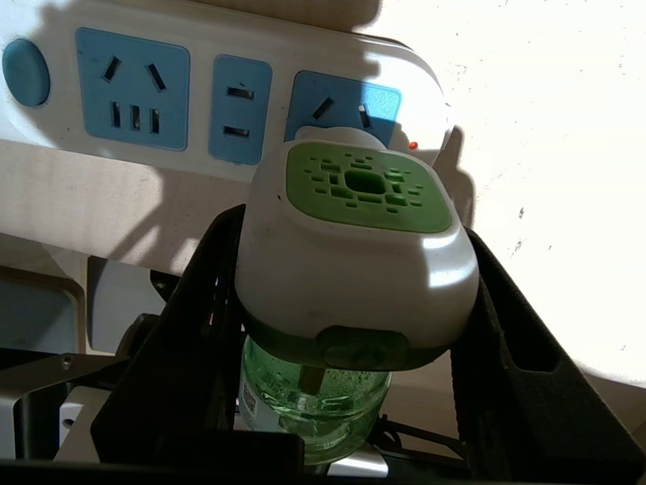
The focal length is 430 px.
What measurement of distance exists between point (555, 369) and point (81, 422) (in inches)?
13.55

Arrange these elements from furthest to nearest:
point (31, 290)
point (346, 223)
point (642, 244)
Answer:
point (31, 290) → point (642, 244) → point (346, 223)

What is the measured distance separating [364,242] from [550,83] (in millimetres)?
125

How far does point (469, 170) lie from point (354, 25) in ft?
0.242

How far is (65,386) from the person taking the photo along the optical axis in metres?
0.349

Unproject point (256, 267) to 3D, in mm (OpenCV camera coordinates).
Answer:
(-14, 5, 89)

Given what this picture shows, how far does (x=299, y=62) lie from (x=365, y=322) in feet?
0.315

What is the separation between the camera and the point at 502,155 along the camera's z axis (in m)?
0.179

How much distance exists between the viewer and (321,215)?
89 millimetres

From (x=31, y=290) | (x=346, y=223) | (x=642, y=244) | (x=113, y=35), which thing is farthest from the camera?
(x=31, y=290)

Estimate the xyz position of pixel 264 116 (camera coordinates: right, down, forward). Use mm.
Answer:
(-21, -45, 153)

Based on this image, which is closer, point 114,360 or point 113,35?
point 113,35

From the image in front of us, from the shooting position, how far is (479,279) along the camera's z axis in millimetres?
100

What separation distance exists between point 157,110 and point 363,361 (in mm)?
117

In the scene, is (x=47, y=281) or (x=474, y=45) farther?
(x=47, y=281)

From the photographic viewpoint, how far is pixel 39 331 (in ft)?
3.211

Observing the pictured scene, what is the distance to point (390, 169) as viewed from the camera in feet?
0.356

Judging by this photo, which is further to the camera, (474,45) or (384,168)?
(474,45)

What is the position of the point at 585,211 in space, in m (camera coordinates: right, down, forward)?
(0.114, -0.013, 0.191)

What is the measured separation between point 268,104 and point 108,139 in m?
0.063

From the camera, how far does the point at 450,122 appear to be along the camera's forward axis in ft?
0.556

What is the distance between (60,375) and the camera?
35.2 cm

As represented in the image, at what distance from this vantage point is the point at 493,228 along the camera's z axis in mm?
194
